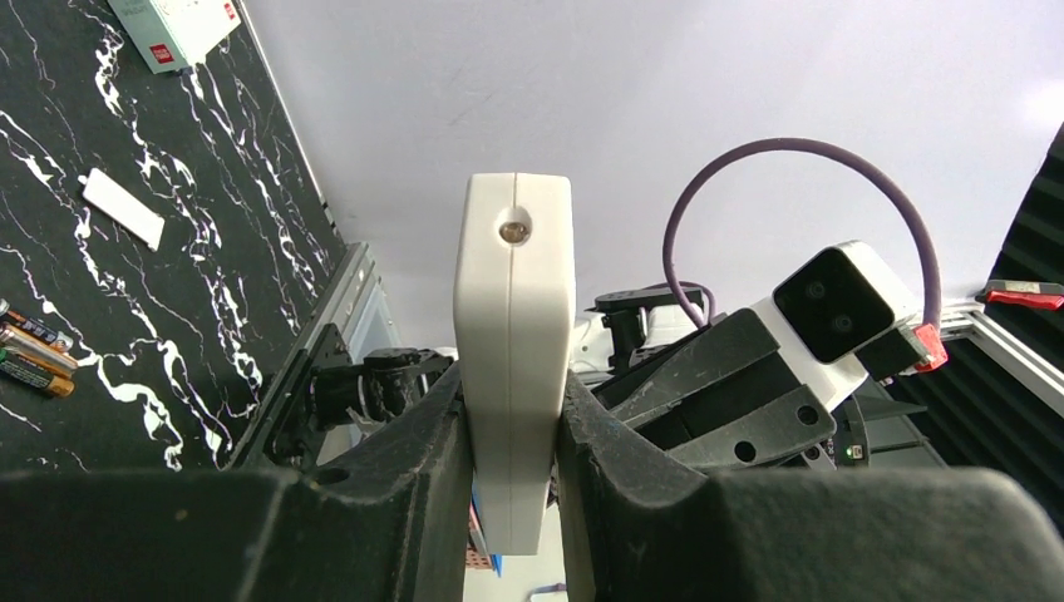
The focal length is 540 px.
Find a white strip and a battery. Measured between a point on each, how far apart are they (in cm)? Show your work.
White strip: at (104, 195), depth ≈ 34.6 cm
Battery: at (42, 383), depth ≈ 28.1 cm
Difference in the image plane ≈ 11.4 cm
Depth difference = 34.6 - 28.1 = 6.5 cm
Total distance = √(difference in the image plane² + depth difference²) = √(11.4² + 6.5²) = 13.1 cm
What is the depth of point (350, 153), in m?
0.713
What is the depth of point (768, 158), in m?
0.720
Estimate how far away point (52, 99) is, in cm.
32.2
